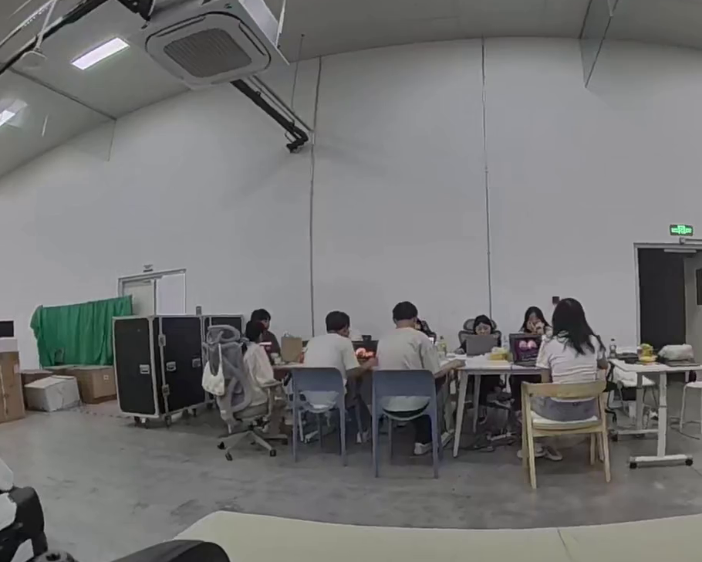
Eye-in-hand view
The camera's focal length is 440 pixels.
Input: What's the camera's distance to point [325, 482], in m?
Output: 2.985 m.
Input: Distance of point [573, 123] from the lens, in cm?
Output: 549.4 cm.
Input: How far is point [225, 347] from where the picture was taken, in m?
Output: 3.686 m.
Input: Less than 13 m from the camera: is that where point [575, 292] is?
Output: Yep.
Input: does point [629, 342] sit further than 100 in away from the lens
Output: Yep.
